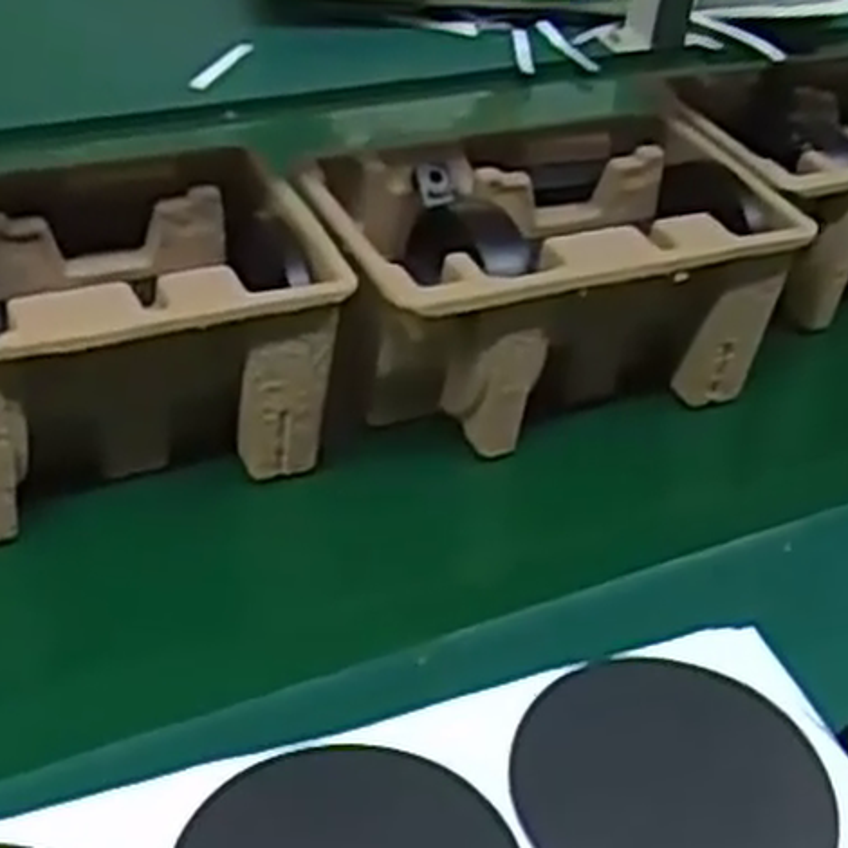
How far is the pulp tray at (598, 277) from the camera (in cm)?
67.4
